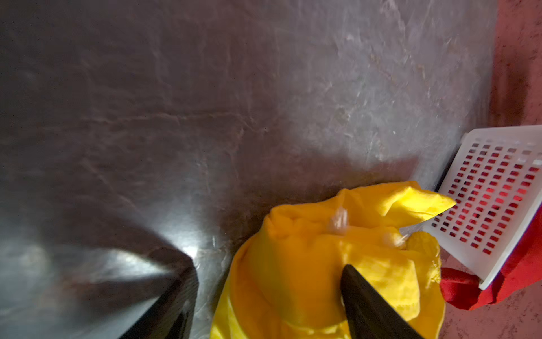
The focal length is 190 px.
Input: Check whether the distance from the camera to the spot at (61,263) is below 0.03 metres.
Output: no
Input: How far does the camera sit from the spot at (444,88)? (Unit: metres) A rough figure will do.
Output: 0.23 metres
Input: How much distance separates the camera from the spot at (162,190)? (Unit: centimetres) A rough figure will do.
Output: 8 centimetres
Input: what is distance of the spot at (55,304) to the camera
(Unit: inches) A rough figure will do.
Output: 3 inches
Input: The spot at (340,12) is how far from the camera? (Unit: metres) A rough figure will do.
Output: 0.10 metres
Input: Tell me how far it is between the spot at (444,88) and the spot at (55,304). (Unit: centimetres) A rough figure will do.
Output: 35 centimetres
